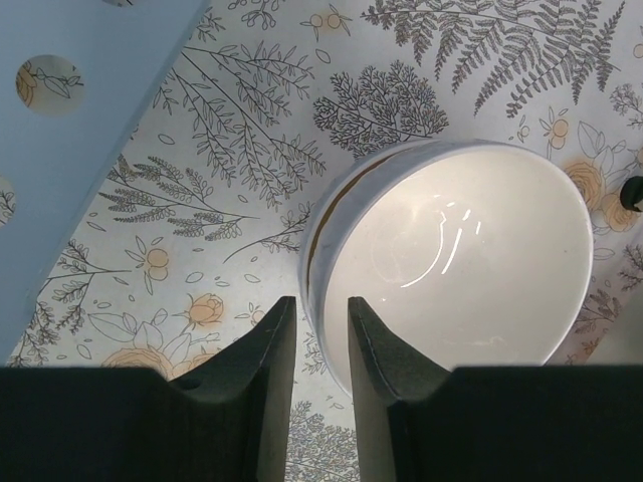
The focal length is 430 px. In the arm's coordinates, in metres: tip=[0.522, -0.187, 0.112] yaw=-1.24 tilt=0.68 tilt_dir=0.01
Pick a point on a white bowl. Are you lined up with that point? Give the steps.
White bowl: at (451, 231)
Going straight down, the gripper lands at: (315, 287)
Offset right in the picture ≈ 0.080 m
Offset up in the picture ≈ 0.009 m
Picture right, in the arm's axes = (cos(yaw), sin(yaw)) = (cos(-1.24), sin(-1.24)) = (0.325, -0.946)
Picture up, in the arm's axes = (-sin(yaw), cos(yaw)) = (0.946, 0.325)
Move = offset right × picture right + offset up × picture up = 0.080 × (0.325, -0.946) + 0.009 × (0.946, 0.325) = (0.035, -0.073) m
Target = tip + move = (0.522, -0.187) + (0.035, -0.073) = (0.557, -0.260) m
Length of the move = √(0.035² + (-0.073)²) = 0.081 m
Lined up (within 0.02 m)? 0.081 ≥ 0.02, so no
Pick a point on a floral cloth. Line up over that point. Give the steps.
Floral cloth: at (605, 82)
Going straight down, the gripper lands at: (315, 287)
Offset right in the picture ≈ 0.197 m
Offset up in the picture ≈ 0.089 m
Picture right, in the arm's axes = (cos(yaw), sin(yaw)) = (cos(-1.24), sin(-1.24)) = (0.325, -0.946)
Picture up, in the arm's axes = (-sin(yaw), cos(yaw)) = (0.946, 0.325)
Move = offset right × picture right + offset up × picture up = 0.197 × (0.325, -0.946) + 0.089 × (0.946, 0.325) = (0.148, -0.157) m
Target = tip + move = (0.522, -0.187) + (0.148, -0.157) = (0.670, -0.344) m
Length of the move = √(0.148² + (-0.157)²) = 0.216 m
Already lined up (within 0.02 m)? 0.216 ≥ 0.02, so no
